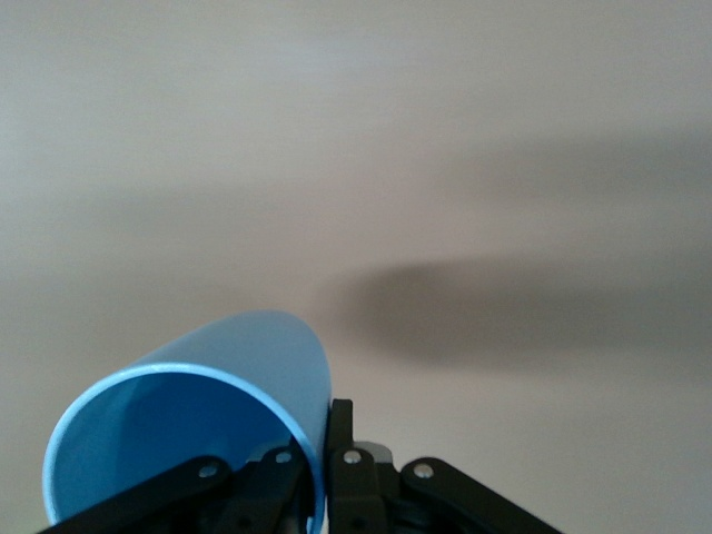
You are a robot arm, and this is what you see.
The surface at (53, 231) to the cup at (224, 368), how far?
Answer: 28.0cm.
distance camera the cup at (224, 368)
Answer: 12.0cm.
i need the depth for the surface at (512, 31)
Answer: 21.2cm.
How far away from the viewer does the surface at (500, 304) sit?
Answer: 26.3cm.
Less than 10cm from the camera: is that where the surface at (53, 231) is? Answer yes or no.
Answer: No.
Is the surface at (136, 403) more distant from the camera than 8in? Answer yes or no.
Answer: No.
